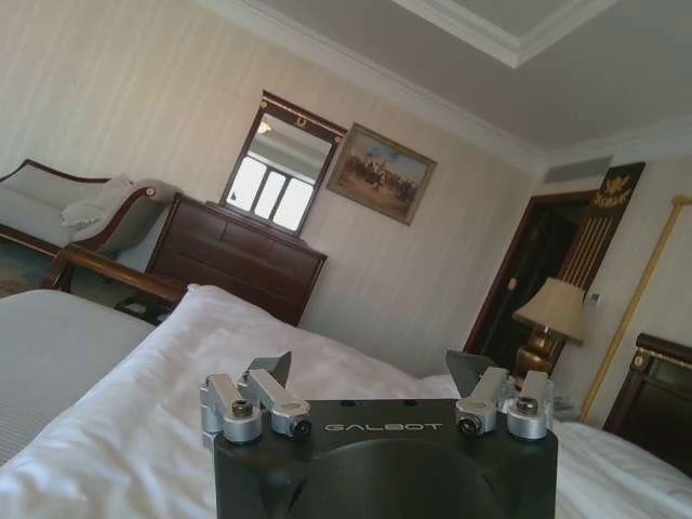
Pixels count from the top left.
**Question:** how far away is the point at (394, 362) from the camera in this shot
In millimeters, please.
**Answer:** 3856 mm

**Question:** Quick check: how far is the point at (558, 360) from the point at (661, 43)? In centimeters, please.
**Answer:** 184.4 cm

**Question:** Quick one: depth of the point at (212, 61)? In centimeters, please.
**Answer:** 337.7 cm

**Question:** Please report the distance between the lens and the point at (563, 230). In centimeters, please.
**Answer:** 347.7 cm

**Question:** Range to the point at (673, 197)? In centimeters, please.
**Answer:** 243.5 cm

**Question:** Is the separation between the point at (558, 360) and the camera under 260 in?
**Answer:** yes

